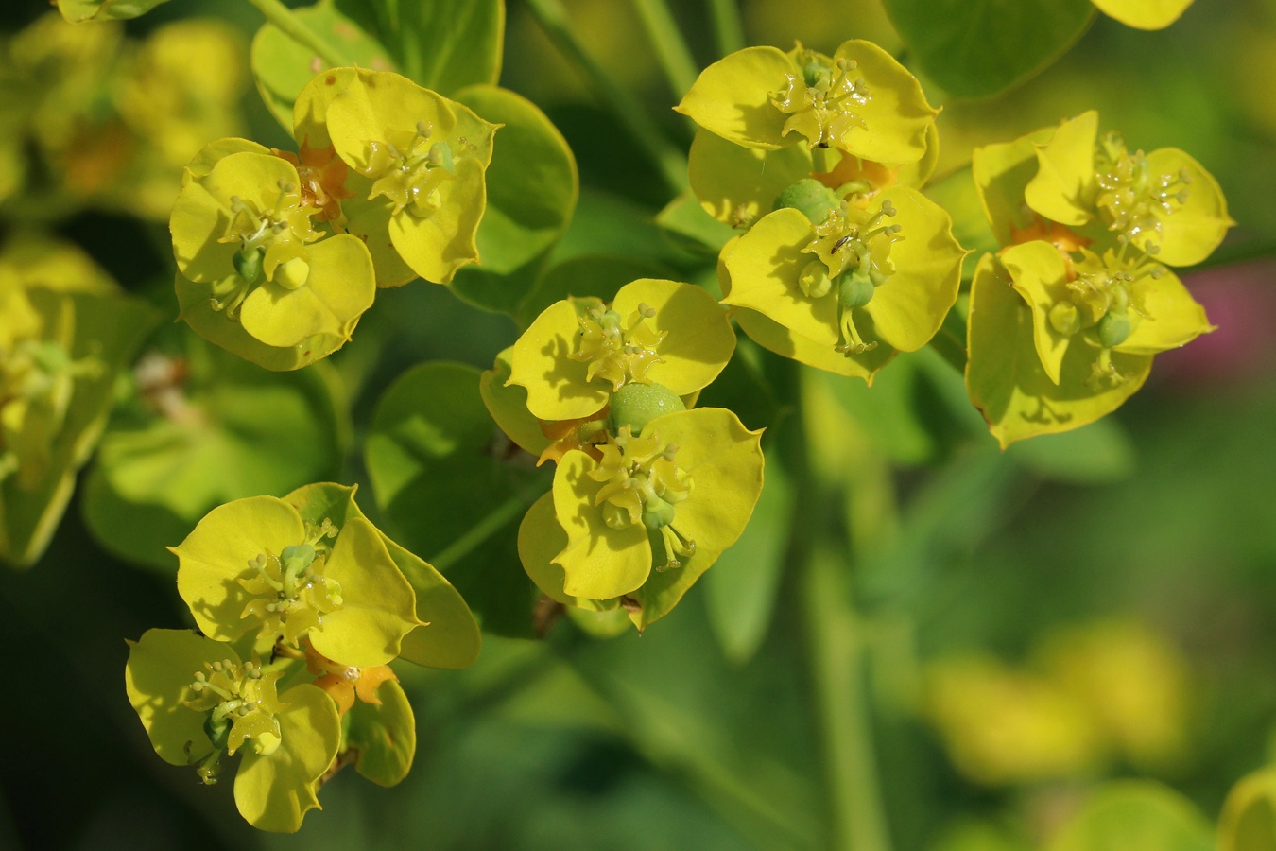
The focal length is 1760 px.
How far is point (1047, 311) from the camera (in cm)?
9.9
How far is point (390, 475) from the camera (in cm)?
10.6
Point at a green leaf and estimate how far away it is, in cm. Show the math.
Position in the image: (452, 486)
Edges: (405, 374), (516, 634)
Apparent size = √((516 − 405)² + (634 − 374)²) = 283 px
Physical size ≈ 1.7 cm
Distance = focal length × physical size ÷ apparent size = 1760 × 1.7 ÷ 283 = 10.6 cm
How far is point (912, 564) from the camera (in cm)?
14.0
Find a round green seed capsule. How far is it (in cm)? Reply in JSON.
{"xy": [642, 406], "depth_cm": 9.4}
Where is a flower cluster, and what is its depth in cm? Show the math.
Position in the image: (294, 651)
Edges: (201, 778), (378, 530)
Apparent size = √((378 − 201)² + (778 − 530)²) = 305 px
Physical size ≈ 1.6 cm
Distance = focal length × physical size ÷ apparent size = 1760 × 1.6 ÷ 305 = 9.2 cm
